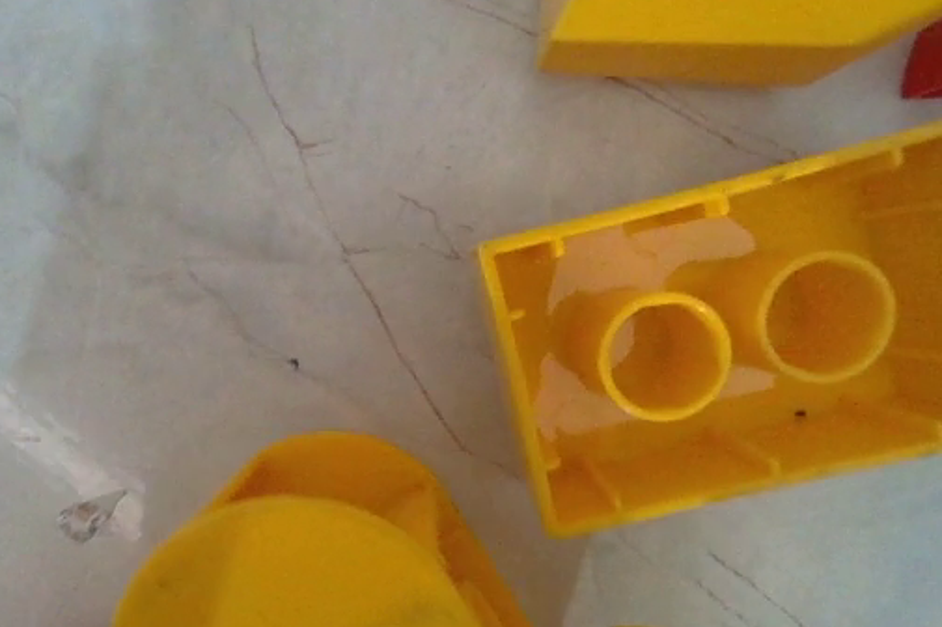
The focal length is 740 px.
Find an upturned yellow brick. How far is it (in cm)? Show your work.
Location: (732, 316)
Edges: (724, 182), (792, 482)
Size in pixels = sqrt((792 - 724)^2 + (482 - 182)^2) = 308 px
Real size ≈ 3.1 cm
Distance = focal length * real size / size in pixels = 740 * 3.1 / 308 = 7.4 cm
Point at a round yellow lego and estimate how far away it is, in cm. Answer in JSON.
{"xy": [321, 614], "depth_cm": 6.9}
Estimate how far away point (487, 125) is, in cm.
9.2
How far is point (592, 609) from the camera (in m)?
0.10
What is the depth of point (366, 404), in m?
0.10
